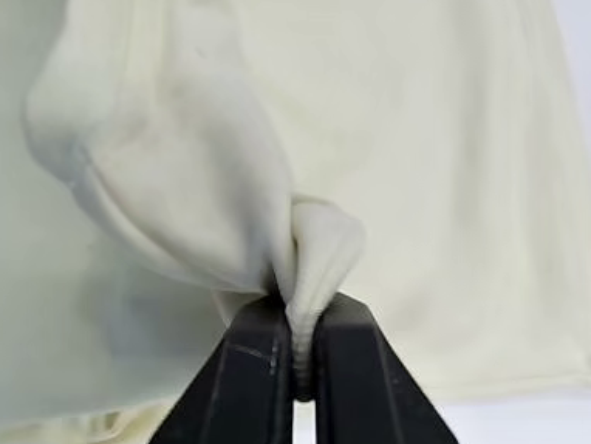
More than 0.6 m between the camera and the spot at (588,119)? no
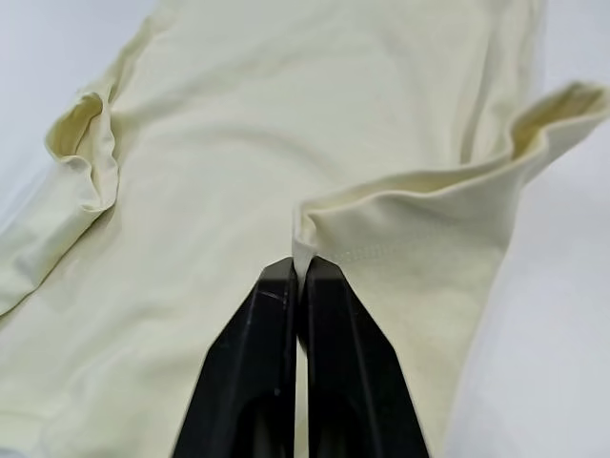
More than 0.3 m between the camera and the spot at (471,318)? no
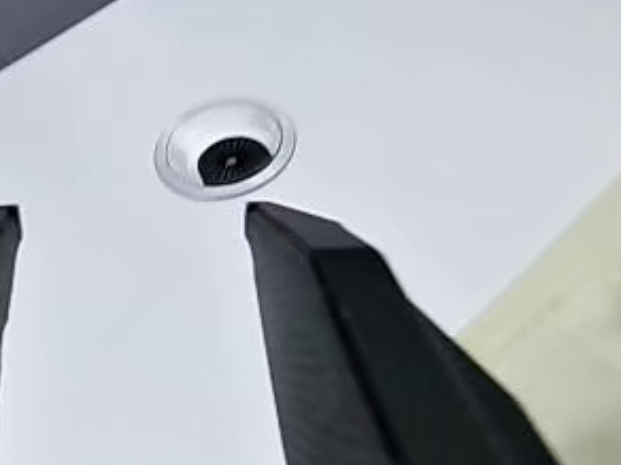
More than 0.055 m between the camera and the spot at (275,209)? yes
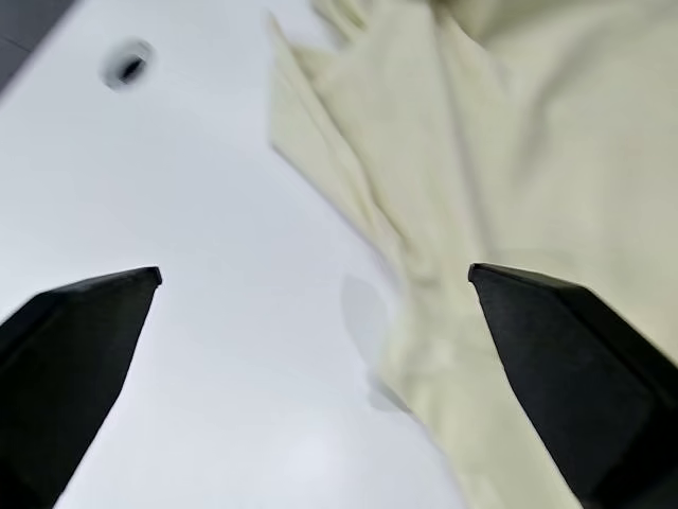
More than 0.5 m between the camera and the spot at (348,379)? no
